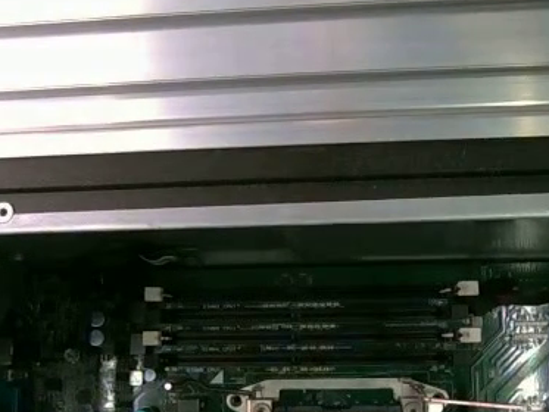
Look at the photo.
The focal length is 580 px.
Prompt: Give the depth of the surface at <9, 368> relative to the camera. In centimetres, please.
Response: 28

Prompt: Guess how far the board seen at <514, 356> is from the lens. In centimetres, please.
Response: 26

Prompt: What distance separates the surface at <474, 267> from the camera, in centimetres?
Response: 27

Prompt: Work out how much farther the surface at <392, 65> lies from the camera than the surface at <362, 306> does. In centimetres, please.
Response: 5

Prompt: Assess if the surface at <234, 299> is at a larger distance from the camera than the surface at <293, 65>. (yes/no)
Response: no

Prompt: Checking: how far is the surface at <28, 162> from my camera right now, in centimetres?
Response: 14

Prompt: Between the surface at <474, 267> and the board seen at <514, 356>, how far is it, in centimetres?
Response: 5

